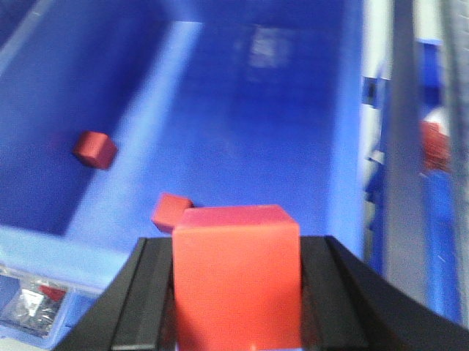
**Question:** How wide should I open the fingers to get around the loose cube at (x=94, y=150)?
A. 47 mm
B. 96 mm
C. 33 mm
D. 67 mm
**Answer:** A.

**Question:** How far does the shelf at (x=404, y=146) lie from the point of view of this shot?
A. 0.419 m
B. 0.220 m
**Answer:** A.

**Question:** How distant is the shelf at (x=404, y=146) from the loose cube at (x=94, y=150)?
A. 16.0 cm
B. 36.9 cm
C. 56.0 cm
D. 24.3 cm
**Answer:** B.

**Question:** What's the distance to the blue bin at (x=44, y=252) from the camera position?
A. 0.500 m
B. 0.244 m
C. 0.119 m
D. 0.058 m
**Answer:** B.

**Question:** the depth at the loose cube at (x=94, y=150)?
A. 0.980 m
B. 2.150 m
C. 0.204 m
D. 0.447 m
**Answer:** D.

